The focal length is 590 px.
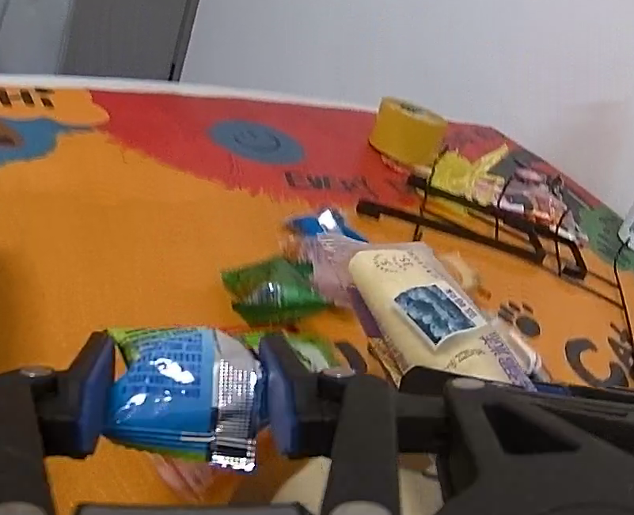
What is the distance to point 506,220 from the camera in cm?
58.0

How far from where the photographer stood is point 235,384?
0.431 feet

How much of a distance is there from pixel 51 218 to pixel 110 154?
0.111 m

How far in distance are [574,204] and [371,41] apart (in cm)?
70.0

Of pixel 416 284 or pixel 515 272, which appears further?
pixel 515 272

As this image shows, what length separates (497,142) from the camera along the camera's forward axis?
0.871 meters

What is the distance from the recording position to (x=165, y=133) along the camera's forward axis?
50.6 centimetres

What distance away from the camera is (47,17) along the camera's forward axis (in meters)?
0.868

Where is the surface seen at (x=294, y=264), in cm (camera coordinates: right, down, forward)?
(-1.3, 0.4, 34.7)

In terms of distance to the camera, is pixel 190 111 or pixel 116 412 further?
pixel 190 111

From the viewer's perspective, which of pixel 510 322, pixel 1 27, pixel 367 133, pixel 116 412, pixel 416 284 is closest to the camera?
pixel 116 412

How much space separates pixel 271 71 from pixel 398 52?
52.0 centimetres

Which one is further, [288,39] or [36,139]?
[288,39]

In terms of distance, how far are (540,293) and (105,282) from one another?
1.197ft

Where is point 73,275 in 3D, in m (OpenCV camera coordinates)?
(-0.137, 0.012, 0.314)

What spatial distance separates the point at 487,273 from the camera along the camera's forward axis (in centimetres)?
49.4

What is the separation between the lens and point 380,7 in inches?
48.55

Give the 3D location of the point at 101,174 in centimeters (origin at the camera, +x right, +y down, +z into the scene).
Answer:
(-15.9, -6.1, 41.4)

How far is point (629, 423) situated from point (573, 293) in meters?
0.429

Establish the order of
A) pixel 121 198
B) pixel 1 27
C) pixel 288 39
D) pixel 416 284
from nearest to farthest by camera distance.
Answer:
pixel 416 284 → pixel 121 198 → pixel 1 27 → pixel 288 39

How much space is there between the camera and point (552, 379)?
1.297ft

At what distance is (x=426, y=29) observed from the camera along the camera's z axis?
1.132 m

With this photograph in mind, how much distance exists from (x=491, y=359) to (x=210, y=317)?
168 mm
